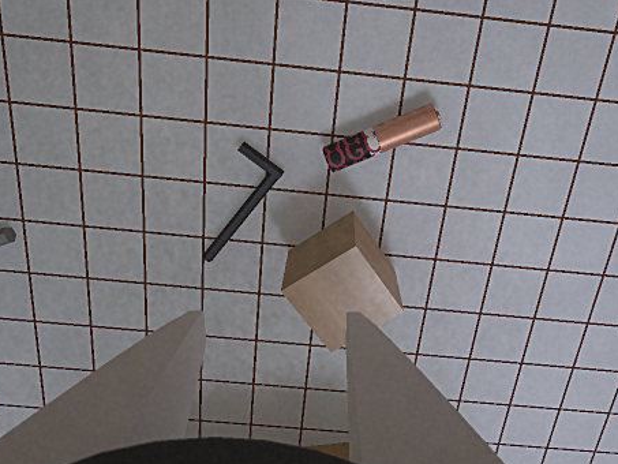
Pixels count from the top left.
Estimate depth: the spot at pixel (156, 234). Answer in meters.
Somewhere near 0.221 m.
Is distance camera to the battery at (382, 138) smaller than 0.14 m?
no
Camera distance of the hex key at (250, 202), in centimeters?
Approximately 20.9 cm.
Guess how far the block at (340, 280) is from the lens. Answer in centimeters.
It's 18.9 cm away.
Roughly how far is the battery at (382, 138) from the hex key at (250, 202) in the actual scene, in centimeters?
They're about 5.9 cm apart.
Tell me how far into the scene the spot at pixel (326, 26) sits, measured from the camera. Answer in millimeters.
Depth: 183 mm.
